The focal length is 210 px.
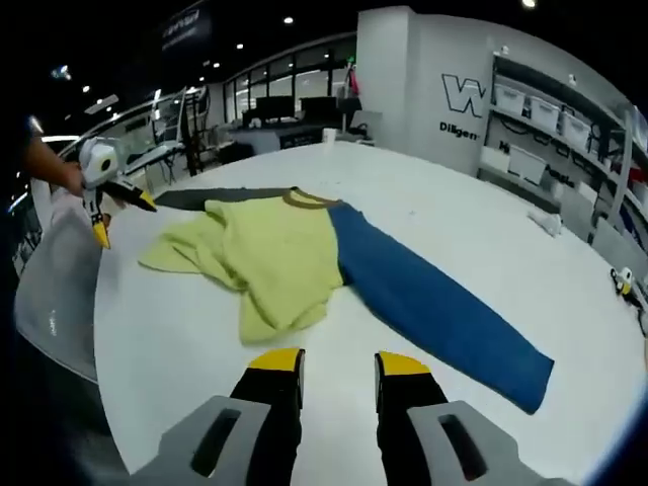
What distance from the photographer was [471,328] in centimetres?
20.0

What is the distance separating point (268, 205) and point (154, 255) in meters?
0.247

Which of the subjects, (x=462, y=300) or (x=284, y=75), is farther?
(x=284, y=75)

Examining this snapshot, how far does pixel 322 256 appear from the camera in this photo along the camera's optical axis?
284mm

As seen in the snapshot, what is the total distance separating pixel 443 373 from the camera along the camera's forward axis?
163 millimetres

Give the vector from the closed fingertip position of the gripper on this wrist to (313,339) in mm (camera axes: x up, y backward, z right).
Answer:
(-28, -67, -33)

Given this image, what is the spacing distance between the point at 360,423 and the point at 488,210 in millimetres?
587

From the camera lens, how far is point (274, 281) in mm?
235

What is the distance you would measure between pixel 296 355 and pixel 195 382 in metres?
0.139

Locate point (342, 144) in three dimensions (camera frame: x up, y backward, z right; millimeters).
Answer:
(567, -1010, 36)

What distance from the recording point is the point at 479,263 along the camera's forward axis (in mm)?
292

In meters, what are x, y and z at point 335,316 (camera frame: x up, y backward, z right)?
(-0.066, -0.219, 0.000)

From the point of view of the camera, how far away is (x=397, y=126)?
2.077 meters

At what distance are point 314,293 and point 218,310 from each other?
0.114 meters

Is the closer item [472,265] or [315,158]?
[472,265]

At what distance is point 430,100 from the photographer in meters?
1.837

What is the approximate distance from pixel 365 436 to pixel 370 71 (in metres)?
2.930

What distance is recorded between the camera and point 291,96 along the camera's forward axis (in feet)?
7.916

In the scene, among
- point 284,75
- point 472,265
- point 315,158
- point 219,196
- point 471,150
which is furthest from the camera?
point 284,75

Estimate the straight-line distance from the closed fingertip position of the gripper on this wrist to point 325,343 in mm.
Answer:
74

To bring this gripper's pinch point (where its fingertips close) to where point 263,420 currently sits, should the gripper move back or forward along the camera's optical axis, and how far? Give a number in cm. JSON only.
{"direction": "back", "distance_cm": 7.7}

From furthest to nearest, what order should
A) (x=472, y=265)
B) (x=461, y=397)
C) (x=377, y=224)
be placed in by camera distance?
(x=377, y=224) > (x=472, y=265) > (x=461, y=397)

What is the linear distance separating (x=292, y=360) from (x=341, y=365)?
10.1 centimetres

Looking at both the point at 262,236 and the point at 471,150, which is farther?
the point at 471,150

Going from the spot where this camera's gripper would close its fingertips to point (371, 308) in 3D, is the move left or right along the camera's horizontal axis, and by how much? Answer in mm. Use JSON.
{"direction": "right", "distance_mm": 27}

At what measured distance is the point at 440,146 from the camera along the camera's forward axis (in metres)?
2.063

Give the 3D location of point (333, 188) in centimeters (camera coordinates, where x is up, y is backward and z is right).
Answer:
(15.4, -49.4, -0.5)
